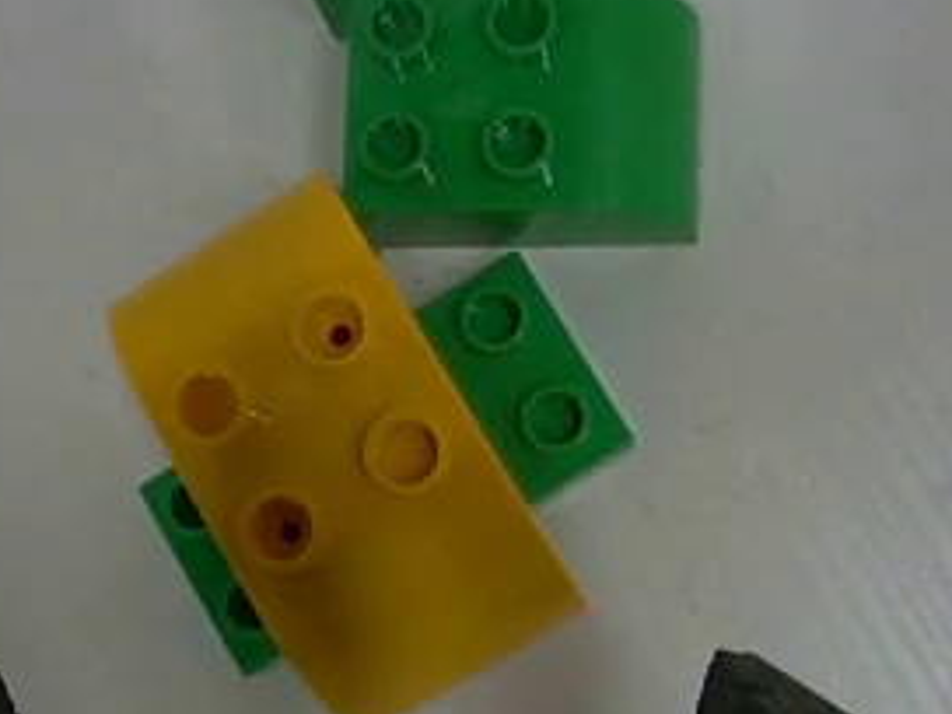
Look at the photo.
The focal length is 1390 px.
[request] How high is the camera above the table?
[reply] Around 19.6 cm
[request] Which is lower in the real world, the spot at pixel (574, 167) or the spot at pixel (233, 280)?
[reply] The spot at pixel (574, 167)
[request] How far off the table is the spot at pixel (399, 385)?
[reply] Around 4.8 cm
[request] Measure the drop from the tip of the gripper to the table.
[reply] Around 4.9 cm
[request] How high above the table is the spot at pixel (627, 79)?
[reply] Around 1.7 cm
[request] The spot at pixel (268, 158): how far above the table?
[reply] Around 0.0 cm
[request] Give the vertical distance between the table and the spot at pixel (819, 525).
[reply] Around 0.0 cm
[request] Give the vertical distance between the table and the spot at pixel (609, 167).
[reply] Around 1.7 cm
